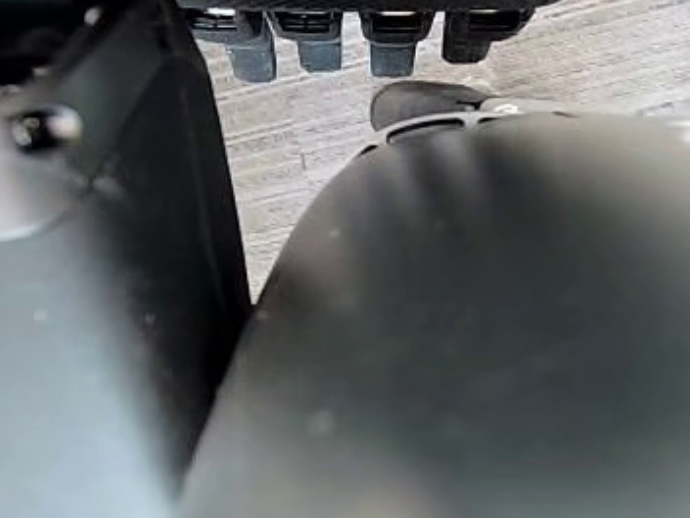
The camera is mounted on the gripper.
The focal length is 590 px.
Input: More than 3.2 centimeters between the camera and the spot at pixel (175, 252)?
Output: Yes
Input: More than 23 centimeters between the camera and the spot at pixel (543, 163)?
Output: No
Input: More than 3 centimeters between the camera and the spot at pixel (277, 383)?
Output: Yes
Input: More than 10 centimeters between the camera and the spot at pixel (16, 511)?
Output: No
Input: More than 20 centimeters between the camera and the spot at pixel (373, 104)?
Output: Yes
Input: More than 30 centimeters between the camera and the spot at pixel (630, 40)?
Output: Yes
